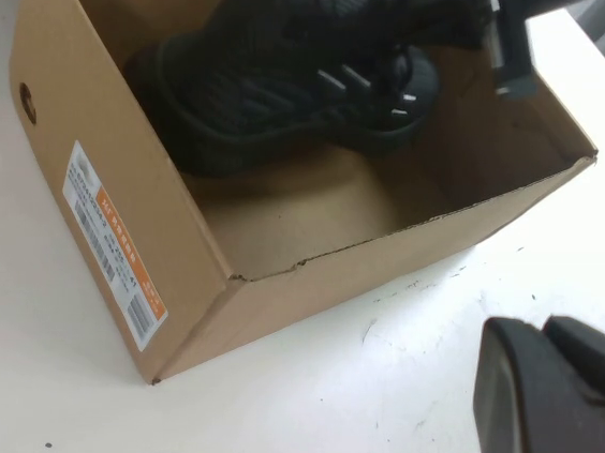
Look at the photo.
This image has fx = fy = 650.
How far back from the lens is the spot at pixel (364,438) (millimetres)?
404 mm
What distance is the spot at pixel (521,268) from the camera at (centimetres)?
55.9 cm
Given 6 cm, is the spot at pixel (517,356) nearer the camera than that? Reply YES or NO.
NO
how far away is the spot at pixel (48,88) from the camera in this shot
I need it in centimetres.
35.7 cm
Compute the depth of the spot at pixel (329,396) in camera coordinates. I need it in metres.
0.409 m
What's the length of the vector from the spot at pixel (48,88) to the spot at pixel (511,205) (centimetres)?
29.1 cm
